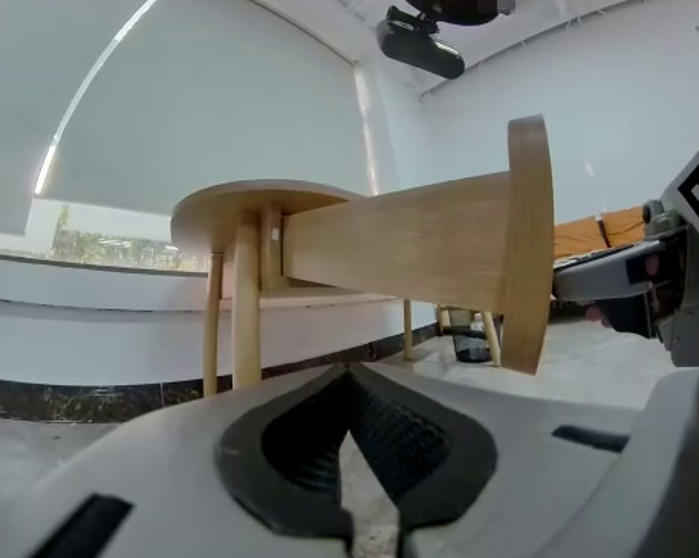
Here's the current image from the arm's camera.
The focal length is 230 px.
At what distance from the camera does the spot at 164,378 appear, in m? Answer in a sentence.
Measured from the camera, the spot at 164,378 is 0.485 m away.
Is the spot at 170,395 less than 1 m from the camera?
Yes
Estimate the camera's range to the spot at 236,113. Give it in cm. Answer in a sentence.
The distance between the lens and the spot at 236,113 is 90.3 cm.
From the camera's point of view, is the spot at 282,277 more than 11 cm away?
Yes
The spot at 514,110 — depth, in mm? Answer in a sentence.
The camera is separated from the spot at 514,110 by 1722 mm.
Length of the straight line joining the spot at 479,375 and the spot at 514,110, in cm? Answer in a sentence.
The direct distance between the spot at 479,375 and the spot at 514,110 works out to 266.9 cm.
